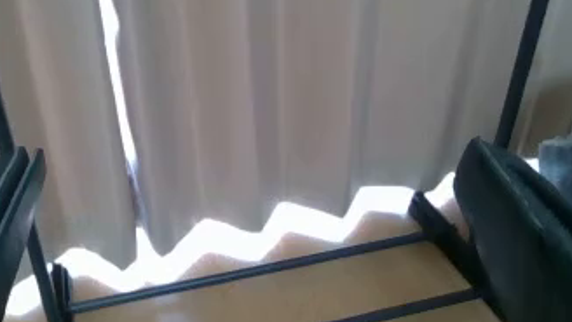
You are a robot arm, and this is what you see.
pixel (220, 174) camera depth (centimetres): 105.9
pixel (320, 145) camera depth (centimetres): 109.4
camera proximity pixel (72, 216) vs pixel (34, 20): pixel (34, 20)
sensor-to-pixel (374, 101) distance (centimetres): 109.3
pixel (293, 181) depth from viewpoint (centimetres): 114.1
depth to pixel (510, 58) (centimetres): 112.8
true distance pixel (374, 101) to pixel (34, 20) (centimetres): 60.9
